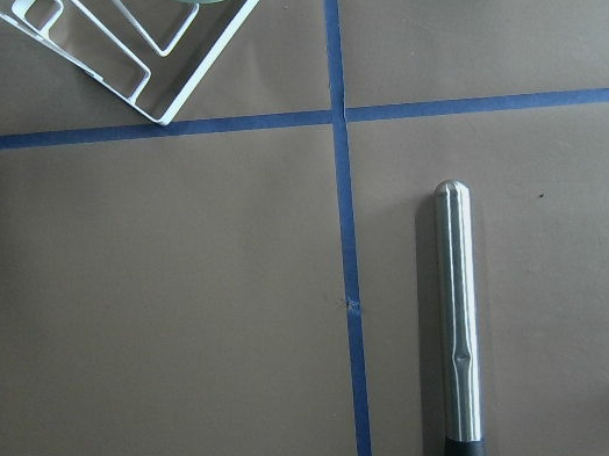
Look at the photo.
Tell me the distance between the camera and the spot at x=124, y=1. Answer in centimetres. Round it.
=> 38 cm
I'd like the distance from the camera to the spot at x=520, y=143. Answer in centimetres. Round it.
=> 37 cm
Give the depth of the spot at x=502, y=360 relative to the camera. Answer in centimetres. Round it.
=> 37 cm
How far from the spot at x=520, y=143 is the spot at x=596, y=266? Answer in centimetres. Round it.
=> 10 cm
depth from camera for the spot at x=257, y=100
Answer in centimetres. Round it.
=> 38 cm
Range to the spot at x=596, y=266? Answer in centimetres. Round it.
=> 37 cm
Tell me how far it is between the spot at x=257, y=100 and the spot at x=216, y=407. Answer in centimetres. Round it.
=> 22 cm
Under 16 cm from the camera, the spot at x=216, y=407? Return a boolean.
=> false
